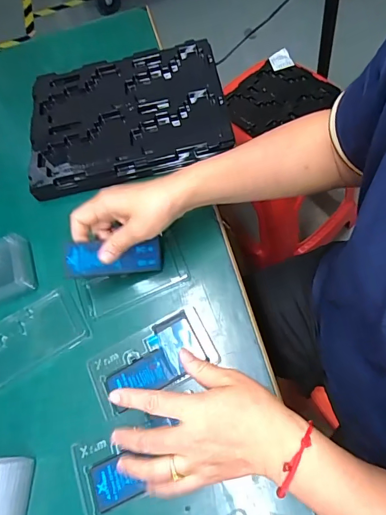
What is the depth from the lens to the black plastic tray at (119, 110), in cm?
56.6
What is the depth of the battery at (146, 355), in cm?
41.5
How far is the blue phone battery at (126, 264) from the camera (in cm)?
44.1
